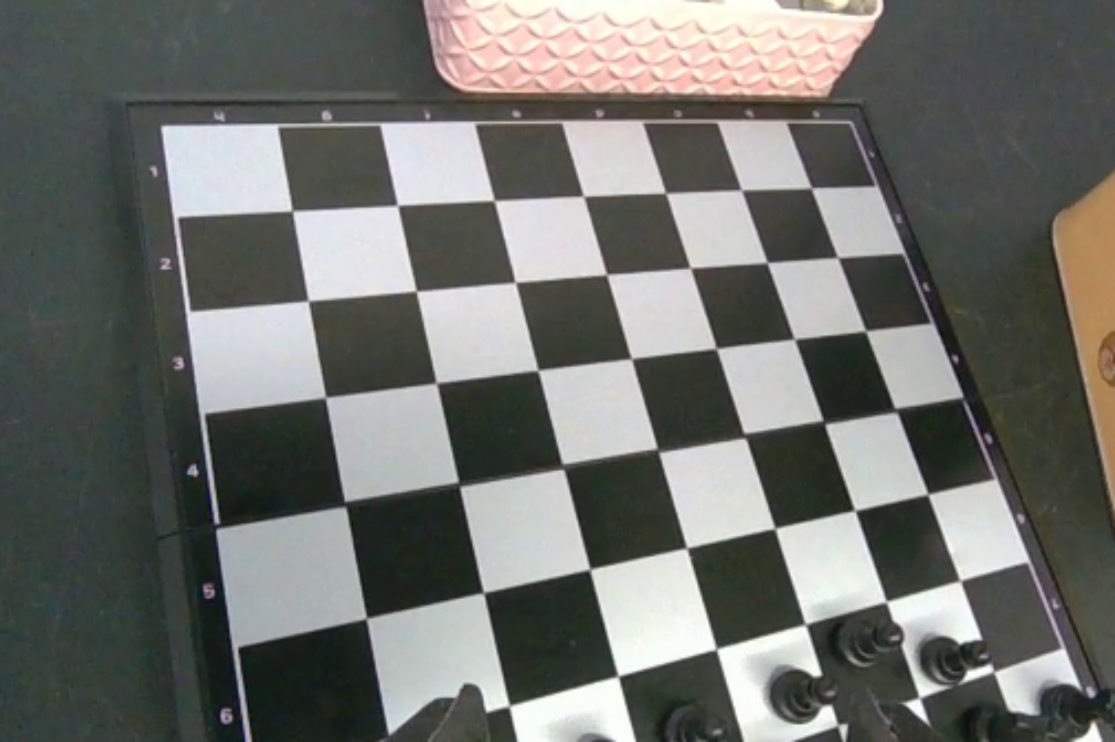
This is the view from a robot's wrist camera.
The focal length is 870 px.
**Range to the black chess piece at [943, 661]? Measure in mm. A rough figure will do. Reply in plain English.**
The black chess piece at [943, 661] sits about 273 mm away.

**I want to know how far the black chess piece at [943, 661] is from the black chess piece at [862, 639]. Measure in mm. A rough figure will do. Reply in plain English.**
My estimate is 30 mm.

